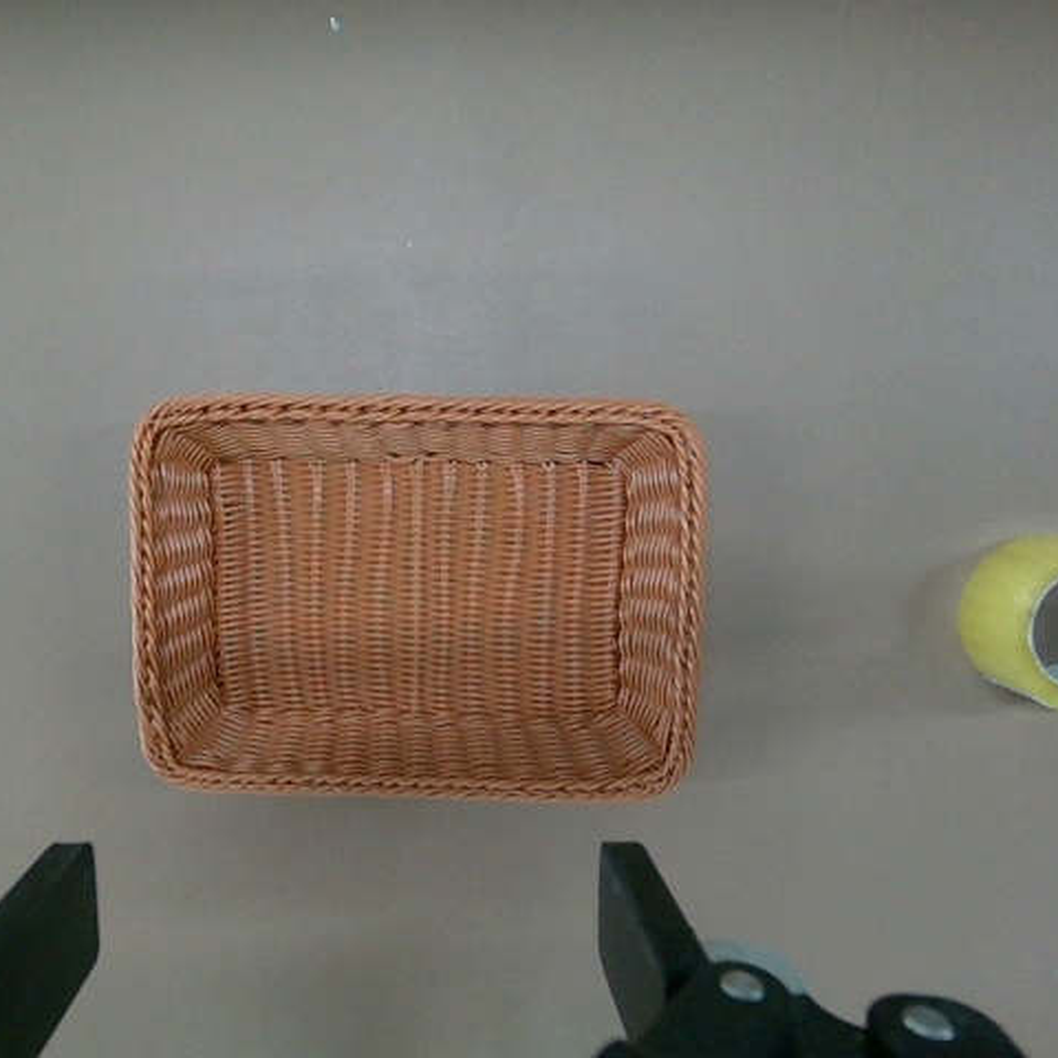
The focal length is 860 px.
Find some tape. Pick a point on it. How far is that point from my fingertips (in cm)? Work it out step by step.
Where the fingertips would meet: at (350, 861), depth: about 16.4 cm
Tape: at (1006, 589), depth: about 54.0 cm
Ahead = object depth - fingertip depth = 54.0 - 16.4 = 37.6 cm
Right of the fingertips: about 39.4 cm
Down from the fingertips: about -3.0 cm
Straight-line distance = sqrt(ahead^2 + right^2 + down^2) = sqrt(37.6^2 + 39.4^2 + (-3.0)^2) = 54.5 cm
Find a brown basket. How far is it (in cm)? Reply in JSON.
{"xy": [400, 594], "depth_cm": 57.7}
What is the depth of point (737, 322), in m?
0.552
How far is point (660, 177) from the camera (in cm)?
54.3
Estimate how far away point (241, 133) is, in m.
0.547
